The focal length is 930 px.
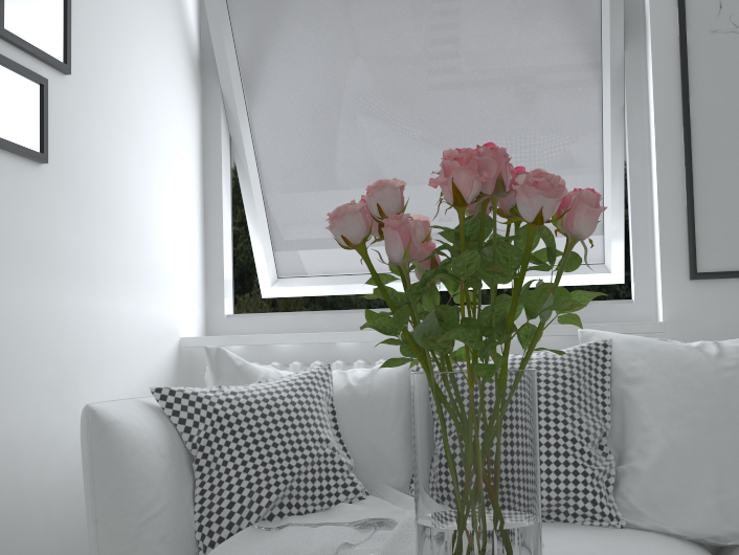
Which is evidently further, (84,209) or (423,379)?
(84,209)

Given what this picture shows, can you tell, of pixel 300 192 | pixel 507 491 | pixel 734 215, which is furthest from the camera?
pixel 300 192

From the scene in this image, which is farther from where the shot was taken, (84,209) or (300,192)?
(300,192)

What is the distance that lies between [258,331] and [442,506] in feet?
6.34

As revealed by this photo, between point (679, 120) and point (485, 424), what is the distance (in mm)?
1820

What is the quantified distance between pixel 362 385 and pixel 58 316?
0.76 meters

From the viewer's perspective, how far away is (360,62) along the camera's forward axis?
3.02 meters

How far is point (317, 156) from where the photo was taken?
318 centimetres

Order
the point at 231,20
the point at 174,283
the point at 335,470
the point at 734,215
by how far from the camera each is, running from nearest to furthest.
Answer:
the point at 335,470 < the point at 734,215 < the point at 174,283 < the point at 231,20

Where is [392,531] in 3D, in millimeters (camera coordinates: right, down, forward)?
(44, 493, 1785)

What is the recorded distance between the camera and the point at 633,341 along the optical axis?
229 cm

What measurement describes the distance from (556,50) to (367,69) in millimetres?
599

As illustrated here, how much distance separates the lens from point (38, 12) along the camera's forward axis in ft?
6.96

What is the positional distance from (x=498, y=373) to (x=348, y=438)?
3.97 feet

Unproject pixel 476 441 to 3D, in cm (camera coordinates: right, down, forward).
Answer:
(13, 20, 112)

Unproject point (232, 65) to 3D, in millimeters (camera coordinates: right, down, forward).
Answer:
(-447, -694, 3073)

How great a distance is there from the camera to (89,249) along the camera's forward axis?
7.59 feet

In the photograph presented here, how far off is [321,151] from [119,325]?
1.04 meters

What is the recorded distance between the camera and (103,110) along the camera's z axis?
2.42 meters

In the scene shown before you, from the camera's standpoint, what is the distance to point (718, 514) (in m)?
1.96

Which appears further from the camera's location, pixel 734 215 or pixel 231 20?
pixel 231 20

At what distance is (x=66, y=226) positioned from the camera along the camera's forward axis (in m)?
2.21

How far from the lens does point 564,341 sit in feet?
8.78
